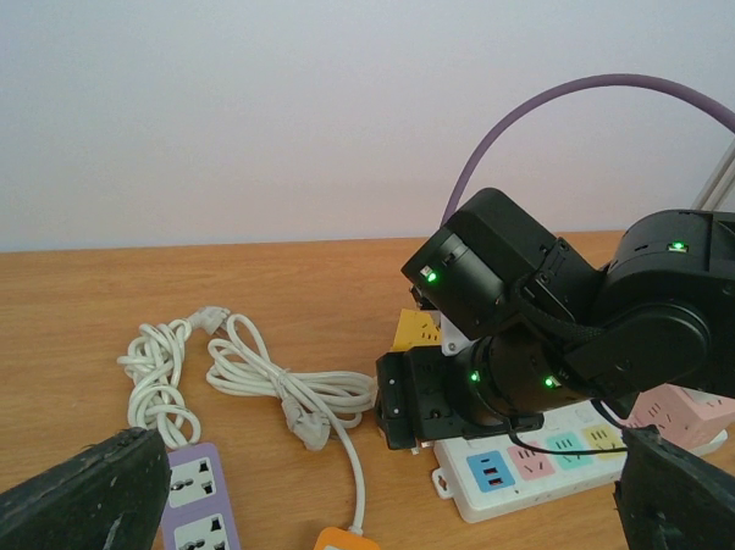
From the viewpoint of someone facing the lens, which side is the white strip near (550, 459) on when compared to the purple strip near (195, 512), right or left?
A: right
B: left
B: left
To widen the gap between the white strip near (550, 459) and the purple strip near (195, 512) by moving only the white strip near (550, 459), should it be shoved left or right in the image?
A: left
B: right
B: right
